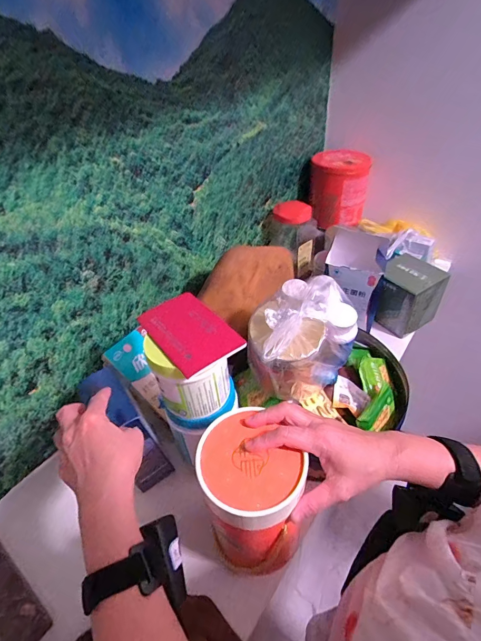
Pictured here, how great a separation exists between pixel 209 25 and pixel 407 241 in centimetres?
57.9

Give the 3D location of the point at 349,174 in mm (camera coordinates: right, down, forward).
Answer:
(265, -356, 827)

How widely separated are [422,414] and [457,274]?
53.4 centimetres

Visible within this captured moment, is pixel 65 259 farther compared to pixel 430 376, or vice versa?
pixel 430 376

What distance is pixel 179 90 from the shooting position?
52.0 centimetres

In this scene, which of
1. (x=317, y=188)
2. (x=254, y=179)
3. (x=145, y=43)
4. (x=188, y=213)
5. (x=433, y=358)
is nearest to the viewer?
(x=145, y=43)

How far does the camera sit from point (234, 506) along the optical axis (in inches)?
12.46

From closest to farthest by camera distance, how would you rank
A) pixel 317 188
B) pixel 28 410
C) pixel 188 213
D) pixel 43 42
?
pixel 43 42 < pixel 28 410 < pixel 188 213 < pixel 317 188

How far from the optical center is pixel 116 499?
30.7 centimetres

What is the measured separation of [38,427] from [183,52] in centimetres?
60.8

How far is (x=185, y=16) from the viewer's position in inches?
18.96

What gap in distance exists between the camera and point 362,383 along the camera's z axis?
558mm

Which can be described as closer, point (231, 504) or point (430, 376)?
point (231, 504)

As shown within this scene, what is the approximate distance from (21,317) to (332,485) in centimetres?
43.5

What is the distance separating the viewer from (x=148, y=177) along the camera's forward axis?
539 millimetres

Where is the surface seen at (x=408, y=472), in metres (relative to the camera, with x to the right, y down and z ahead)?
(0.165, 0.149, 0.339)

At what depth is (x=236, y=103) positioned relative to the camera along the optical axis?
0.622 metres

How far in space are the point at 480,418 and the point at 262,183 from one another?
1068 millimetres

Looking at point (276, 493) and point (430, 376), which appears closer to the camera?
point (276, 493)

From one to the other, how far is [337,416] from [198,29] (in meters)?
0.613

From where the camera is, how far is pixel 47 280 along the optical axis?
47.1 centimetres

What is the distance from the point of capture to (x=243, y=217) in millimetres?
773

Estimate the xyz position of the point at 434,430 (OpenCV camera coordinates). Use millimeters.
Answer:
(683, 386, 1210)
